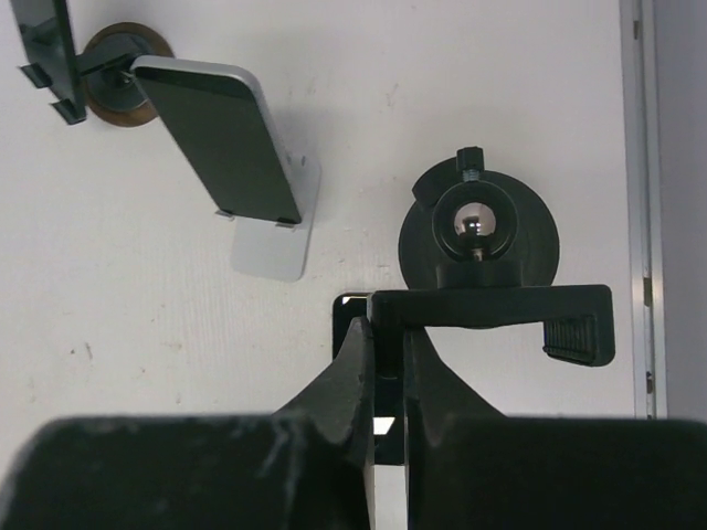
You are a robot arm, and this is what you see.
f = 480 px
1. Is the surface at <37, 96> more remote from the camera than the surface at <206, 112>? Reply YES or NO.
YES.
2. distance from camera to the surface at <143, 216> (cm)? Round it. Just the number.
45
3. How much distance separates the camera from the surface at <590, 62> (cm)? Round it. Just the number.
38
4. how far away is the surface at <44, 172> from the camera in this shot
In cm, please. Round it. Just the number.
47
5. The surface at <38, 341> is it farther from camera than the surface at <650, 308>? Reply YES or NO.
YES.
6. Distance, the surface at <44, 172> to the surface at <143, 216> (cm)? Round it. Just the number.
11
7. The surface at <650, 308> and the surface at <206, 112>: distance (cm)? Round it. Just the number.
37
